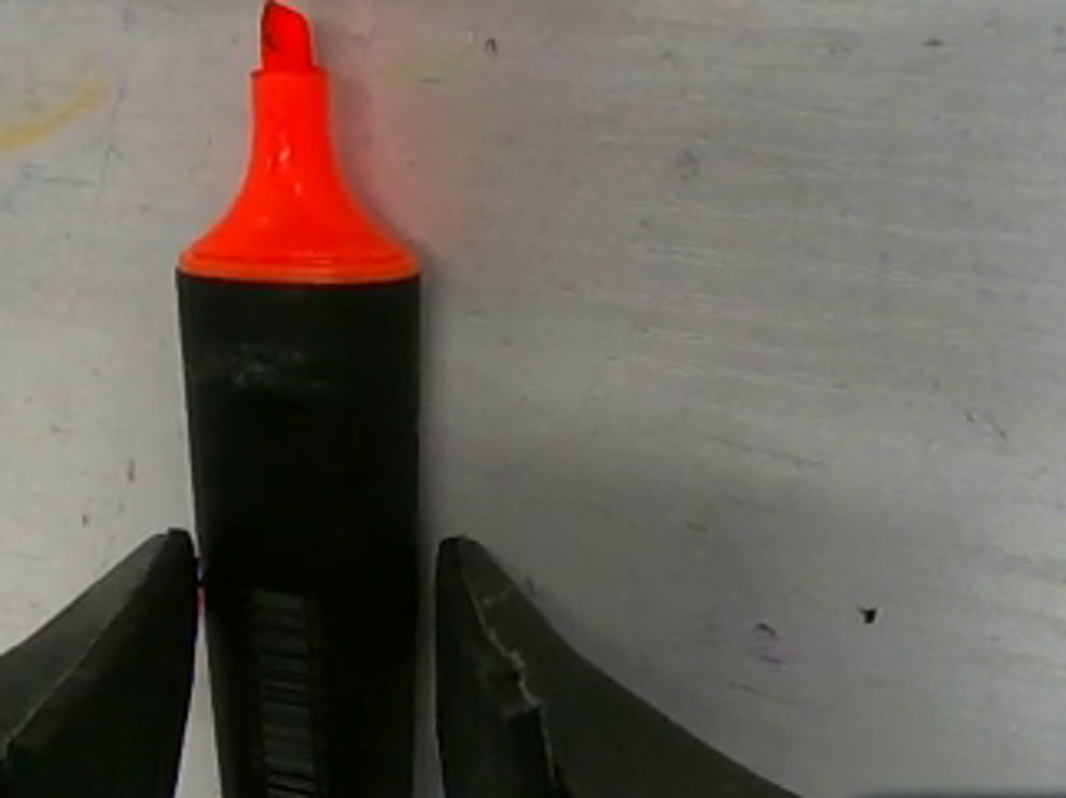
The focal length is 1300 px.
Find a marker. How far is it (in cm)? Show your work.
Location: (295, 295)
Edge pixels: (193, 445), (417, 445)
Size in the image = 417 - 193 = 224 px
Real size ~ 2.5 cm
Depth = focal length * real size / size in the image = 1300 * 2.5 / 224 = 14.5 cm
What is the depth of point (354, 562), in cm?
14.3
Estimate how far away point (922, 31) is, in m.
0.120
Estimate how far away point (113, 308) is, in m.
0.161
